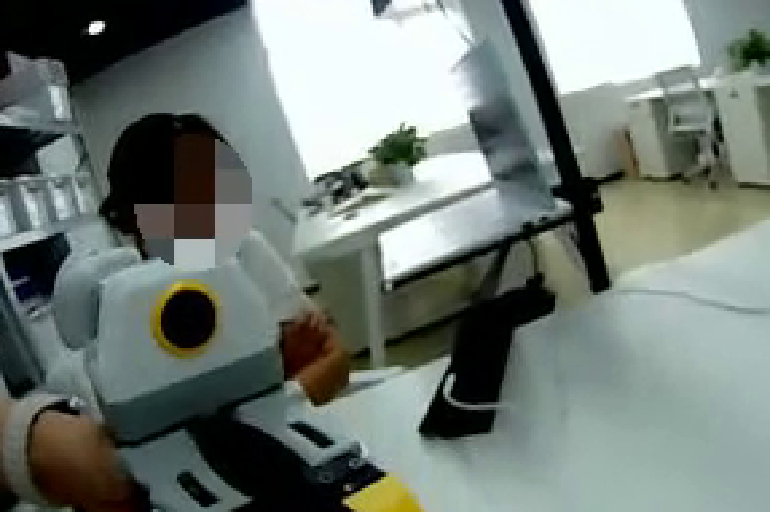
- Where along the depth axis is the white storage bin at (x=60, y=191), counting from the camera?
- 100.1 inches, roughly.
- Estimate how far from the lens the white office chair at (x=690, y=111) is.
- 156.7 inches from the camera.
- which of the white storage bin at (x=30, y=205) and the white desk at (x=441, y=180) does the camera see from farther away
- I'd go with the white desk.
